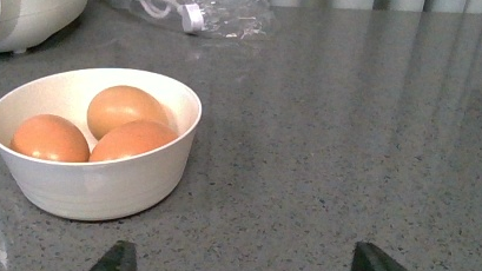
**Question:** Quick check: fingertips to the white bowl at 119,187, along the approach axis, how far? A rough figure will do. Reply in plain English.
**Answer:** Something like 12 centimetres.

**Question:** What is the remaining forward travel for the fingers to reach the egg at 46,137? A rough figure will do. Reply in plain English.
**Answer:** The egg at 46,137: 14 centimetres.

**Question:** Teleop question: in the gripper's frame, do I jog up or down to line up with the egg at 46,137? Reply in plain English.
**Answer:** In the gripper's frame, pointing straight at the egg at 46,137 requires the gripper to move down.

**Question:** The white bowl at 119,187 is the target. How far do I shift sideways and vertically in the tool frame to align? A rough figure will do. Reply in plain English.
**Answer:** The gripper should go 5 centimetres to the left and 6 centimetres down.

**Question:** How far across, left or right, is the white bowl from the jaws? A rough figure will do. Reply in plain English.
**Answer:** About 5 centimetres to the left, I think.

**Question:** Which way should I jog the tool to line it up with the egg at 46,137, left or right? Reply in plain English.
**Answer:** It's left for the egg at 46,137.

